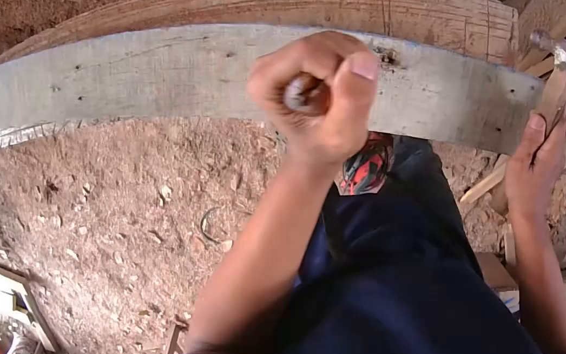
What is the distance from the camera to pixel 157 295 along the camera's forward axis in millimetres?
1669

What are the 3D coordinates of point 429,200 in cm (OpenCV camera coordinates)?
(22.2, 3.3, 47.3)

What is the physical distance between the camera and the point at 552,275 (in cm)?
28.9

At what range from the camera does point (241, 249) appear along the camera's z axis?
28.9 cm

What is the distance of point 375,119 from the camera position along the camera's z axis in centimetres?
36.5

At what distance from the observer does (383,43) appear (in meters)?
0.328

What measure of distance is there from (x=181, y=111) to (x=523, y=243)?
1.465ft

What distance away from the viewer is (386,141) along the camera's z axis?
120.6 centimetres

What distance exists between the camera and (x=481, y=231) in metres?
1.391

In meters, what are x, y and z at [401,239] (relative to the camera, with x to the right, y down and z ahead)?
(0.139, 0.073, 0.371)

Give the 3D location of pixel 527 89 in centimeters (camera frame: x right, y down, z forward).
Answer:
(28.7, -12.1, 31.6)

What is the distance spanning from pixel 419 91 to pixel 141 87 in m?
0.329

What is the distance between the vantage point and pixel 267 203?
27.8 cm

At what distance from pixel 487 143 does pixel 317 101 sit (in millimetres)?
286

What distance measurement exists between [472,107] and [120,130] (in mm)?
1338

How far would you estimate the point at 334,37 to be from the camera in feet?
0.671
